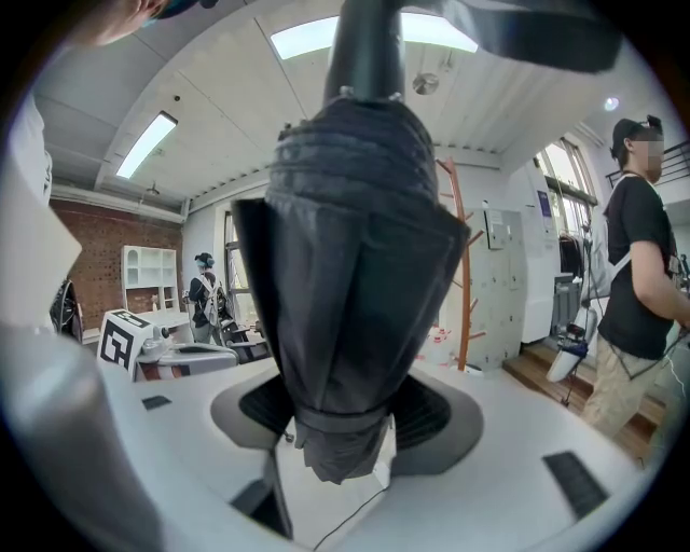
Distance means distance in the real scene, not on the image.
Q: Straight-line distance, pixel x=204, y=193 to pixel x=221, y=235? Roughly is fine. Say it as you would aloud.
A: three feet
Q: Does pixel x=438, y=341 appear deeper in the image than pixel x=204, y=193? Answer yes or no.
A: no
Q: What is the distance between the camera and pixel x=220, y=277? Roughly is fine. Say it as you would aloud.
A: eight feet
